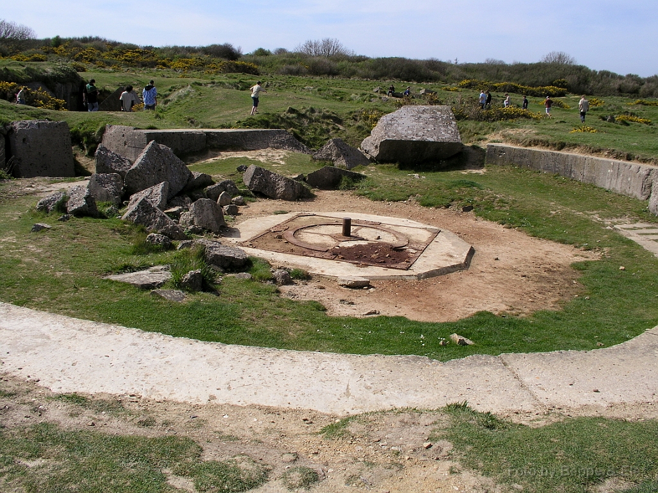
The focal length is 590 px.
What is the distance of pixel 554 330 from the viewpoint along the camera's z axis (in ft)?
22.2

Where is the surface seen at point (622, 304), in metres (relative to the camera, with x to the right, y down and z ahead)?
(3.78, 0.75, 7.64)

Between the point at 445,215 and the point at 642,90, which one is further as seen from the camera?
the point at 642,90

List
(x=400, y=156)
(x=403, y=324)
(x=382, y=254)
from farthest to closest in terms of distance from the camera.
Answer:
(x=400, y=156)
(x=382, y=254)
(x=403, y=324)

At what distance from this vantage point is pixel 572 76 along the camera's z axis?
4975 cm

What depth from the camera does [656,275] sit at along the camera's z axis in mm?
8617

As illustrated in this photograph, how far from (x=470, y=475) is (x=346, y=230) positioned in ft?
23.4

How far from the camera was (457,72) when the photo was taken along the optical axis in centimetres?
5322

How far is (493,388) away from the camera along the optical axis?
16.6 ft

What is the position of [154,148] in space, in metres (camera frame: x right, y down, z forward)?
(-3.42, -1.92, 11.62)

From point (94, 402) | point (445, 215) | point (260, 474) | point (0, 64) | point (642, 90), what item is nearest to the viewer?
point (260, 474)

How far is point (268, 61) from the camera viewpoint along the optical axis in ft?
156

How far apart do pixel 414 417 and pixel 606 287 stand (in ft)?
17.1

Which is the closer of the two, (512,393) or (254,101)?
(512,393)

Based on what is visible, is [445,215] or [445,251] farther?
[445,215]

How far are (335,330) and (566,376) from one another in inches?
92.7

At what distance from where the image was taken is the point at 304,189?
13719 millimetres

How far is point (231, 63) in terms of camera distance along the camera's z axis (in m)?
39.4

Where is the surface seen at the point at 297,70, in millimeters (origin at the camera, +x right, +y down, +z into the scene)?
(-2282, -12868, 43406)

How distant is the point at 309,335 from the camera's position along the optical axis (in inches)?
244

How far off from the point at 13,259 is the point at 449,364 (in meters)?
5.32

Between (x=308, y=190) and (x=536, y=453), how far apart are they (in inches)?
419

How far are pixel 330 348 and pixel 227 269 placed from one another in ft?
9.20
